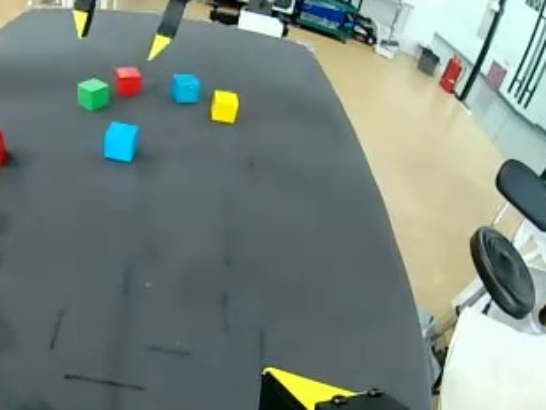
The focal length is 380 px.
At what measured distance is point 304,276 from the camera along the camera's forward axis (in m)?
0.355

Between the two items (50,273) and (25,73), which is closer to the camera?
(50,273)

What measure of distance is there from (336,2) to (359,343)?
4184 millimetres

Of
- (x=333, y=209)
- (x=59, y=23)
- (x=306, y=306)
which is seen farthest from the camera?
(x=59, y=23)

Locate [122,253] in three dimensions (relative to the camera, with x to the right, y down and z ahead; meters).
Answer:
(-0.128, 0.042, 0.301)

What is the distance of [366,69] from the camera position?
132.43 inches

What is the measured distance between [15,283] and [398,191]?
79.15 inches

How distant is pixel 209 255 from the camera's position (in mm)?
333

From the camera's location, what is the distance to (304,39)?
344.7cm

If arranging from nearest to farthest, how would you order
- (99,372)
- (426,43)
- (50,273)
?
(99,372)
(50,273)
(426,43)

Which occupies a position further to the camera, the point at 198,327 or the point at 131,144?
the point at 131,144

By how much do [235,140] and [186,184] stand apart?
0.114 metres

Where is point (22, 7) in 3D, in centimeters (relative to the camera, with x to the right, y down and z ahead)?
(-206.3, -192.1, 250.8)

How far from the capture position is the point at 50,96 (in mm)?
430

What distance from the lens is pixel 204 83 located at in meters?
0.561

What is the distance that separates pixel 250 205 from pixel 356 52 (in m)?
3.801

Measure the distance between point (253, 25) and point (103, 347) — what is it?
99.60 inches

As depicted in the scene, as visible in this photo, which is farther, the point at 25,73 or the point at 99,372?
the point at 25,73

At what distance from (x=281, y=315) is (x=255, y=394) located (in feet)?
0.252

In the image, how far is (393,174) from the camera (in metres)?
2.137

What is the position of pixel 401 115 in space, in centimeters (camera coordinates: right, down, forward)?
(107.8, -70.5, 283.5)

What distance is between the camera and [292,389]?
90 mm

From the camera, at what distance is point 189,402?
236 mm
